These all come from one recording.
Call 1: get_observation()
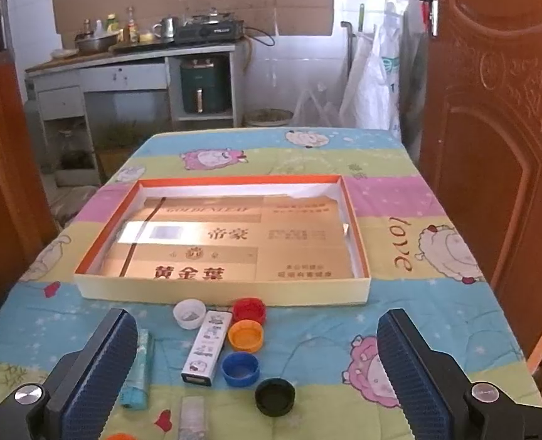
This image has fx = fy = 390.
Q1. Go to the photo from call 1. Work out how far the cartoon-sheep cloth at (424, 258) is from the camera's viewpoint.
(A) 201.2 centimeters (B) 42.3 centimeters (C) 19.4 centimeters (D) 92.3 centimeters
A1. (B)

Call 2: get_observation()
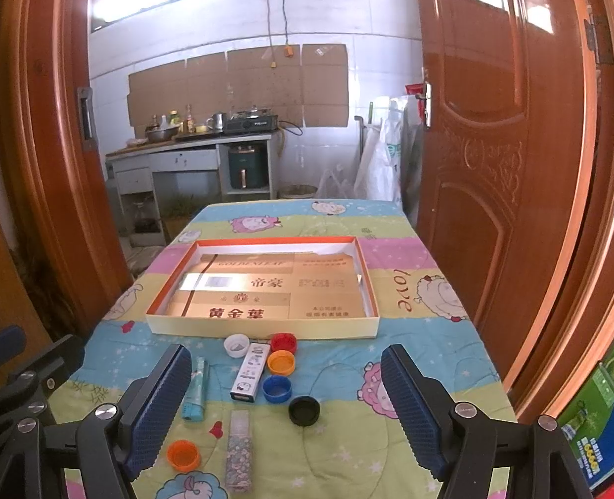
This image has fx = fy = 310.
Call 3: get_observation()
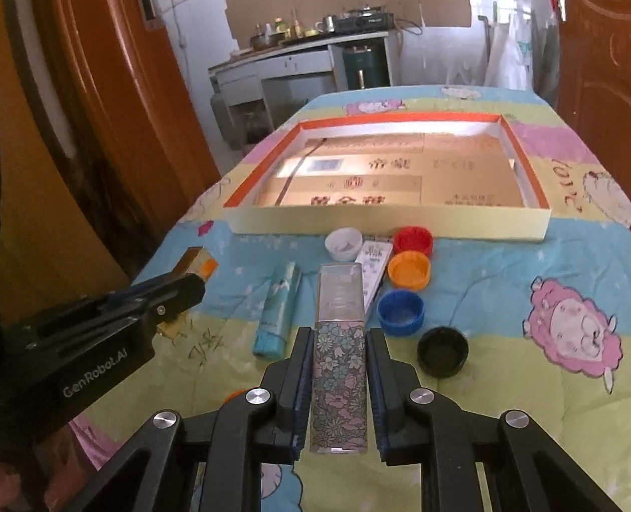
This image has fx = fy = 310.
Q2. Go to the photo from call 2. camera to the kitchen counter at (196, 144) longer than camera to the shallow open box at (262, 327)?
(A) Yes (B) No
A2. (A)

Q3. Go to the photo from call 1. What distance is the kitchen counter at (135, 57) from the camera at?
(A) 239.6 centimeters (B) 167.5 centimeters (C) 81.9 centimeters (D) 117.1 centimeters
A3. (B)

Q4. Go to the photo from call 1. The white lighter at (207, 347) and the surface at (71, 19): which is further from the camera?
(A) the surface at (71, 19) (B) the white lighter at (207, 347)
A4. (A)

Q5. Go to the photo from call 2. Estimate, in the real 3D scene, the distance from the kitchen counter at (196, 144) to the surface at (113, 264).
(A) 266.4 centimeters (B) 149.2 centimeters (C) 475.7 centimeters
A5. (B)

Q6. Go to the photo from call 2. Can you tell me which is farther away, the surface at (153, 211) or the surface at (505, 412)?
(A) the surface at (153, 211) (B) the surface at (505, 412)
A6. (A)

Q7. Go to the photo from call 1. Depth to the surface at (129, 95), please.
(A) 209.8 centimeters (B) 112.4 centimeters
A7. (A)

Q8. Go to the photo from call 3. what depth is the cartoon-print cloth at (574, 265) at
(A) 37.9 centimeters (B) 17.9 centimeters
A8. (B)

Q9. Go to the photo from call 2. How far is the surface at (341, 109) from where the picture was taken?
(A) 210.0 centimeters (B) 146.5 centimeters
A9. (A)

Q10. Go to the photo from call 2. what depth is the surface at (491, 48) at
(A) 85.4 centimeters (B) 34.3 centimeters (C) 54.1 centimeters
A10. (C)

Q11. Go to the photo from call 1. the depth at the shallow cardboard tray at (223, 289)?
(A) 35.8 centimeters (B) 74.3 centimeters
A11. (A)

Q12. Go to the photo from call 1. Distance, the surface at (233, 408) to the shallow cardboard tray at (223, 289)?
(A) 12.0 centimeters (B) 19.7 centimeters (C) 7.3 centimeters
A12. (A)

